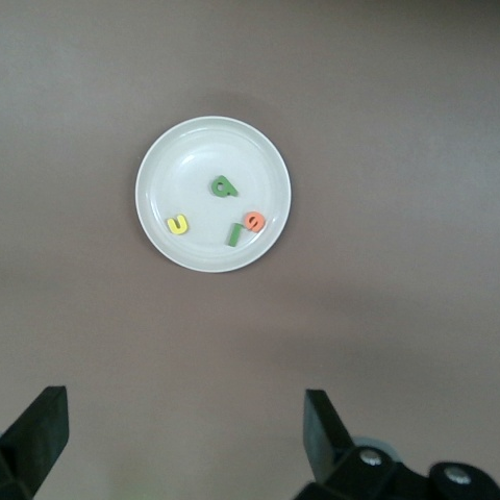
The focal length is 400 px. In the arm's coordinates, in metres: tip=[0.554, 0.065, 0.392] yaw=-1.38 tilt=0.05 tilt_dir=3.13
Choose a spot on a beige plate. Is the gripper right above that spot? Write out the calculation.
Beige plate: at (182, 168)
Spot straight below the gripper: (208, 247)
Error right in the picture ≈ -0.031 m
Error up in the picture ≈ 0.106 m
Picture right, in the arm's axes = (cos(yaw), sin(yaw)) = (cos(-1.38), sin(-1.38)) = (0.190, -0.982)
Picture up, in the arm's axes = (-sin(yaw), cos(yaw)) = (0.982, 0.190)
Move = error right · picture right + error up · picture up = -0.031 · (0.190, -0.982) + 0.106 · (0.982, 0.190) = (0.098, 0.051) m
Goal = tip + move = (0.554, 0.065) + (0.098, 0.051) = (0.652, 0.116) m
Length of the move = √(0.098² + 0.051²) = 0.110 m
Lined up (within 0.02 m)? 0.110 ≥ 0.02, so no
